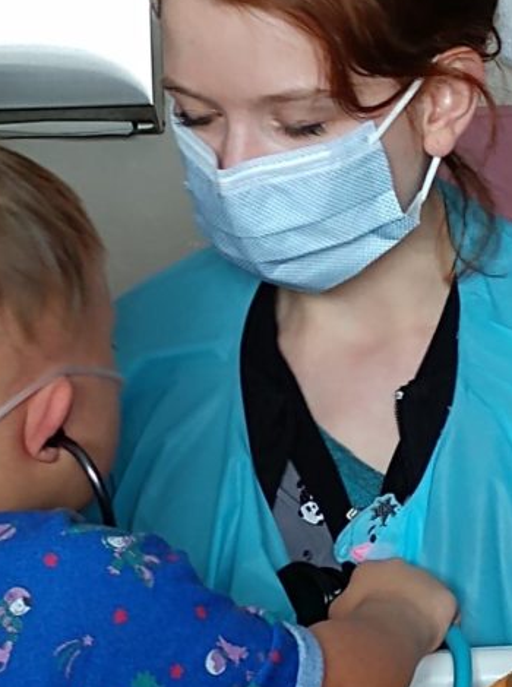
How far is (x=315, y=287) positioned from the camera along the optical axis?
4.98ft

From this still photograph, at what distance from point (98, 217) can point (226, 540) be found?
4.87ft

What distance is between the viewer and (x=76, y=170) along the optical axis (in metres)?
2.85

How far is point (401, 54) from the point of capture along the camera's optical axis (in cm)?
142

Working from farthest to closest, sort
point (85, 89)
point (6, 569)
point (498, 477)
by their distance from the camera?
point (85, 89) > point (498, 477) > point (6, 569)

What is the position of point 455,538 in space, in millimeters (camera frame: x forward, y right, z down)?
(1382, 159, 156)

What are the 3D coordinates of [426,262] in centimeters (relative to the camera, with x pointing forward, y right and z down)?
(155, 15, -7)

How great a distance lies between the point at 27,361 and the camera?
102 cm

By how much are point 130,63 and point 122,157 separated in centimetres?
15

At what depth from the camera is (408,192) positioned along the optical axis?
1488mm

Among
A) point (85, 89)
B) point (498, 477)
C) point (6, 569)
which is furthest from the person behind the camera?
point (85, 89)

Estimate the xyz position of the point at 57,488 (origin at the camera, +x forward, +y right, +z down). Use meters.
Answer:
(1.06, -0.12, 0.09)

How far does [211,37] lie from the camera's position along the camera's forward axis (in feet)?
4.49

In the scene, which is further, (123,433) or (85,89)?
(85,89)

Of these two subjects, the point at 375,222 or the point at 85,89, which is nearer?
the point at 375,222

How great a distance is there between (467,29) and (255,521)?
18.0 inches

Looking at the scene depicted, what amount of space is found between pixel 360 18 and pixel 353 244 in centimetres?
20

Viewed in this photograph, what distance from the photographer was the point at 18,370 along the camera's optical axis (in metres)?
1.02

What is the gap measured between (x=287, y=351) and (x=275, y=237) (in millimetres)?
139

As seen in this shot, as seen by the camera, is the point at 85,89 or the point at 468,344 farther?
the point at 85,89

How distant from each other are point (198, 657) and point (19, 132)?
205cm

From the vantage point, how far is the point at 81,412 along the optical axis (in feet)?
3.48

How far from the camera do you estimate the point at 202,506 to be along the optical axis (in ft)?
4.75
